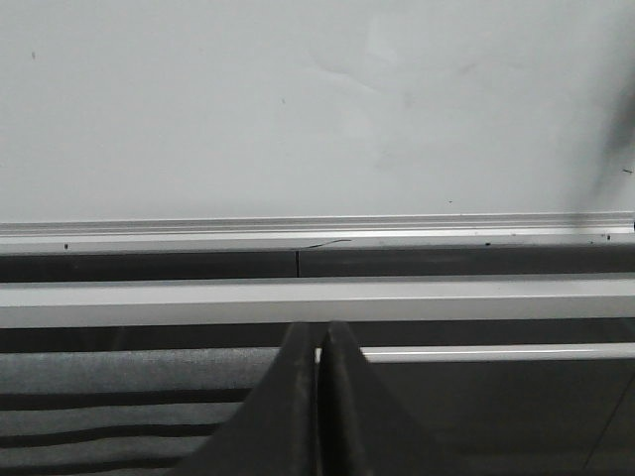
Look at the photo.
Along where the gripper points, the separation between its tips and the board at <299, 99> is 12cm.
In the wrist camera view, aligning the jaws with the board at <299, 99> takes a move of 1cm to the left and 5cm up.
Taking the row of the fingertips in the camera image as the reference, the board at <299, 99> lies above it.
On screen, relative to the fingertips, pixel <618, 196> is higher.
